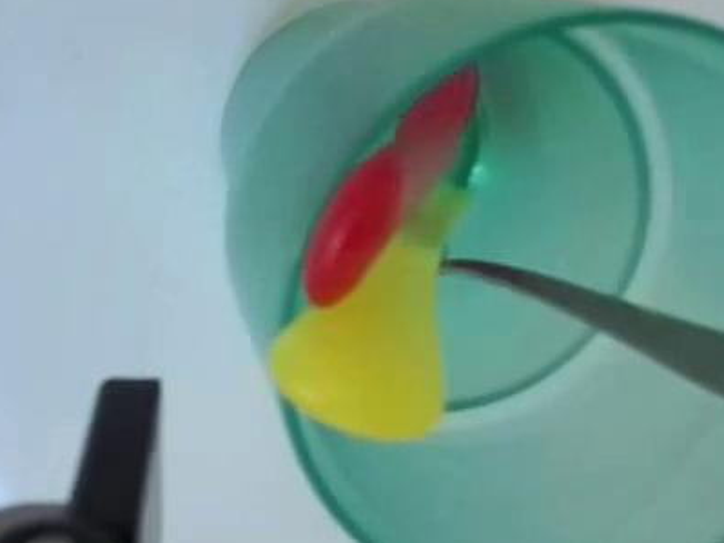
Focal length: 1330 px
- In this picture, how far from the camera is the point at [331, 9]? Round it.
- 30 cm
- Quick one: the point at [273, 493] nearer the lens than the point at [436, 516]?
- No
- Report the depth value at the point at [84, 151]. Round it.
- 30 cm
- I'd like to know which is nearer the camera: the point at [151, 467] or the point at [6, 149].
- The point at [151, 467]
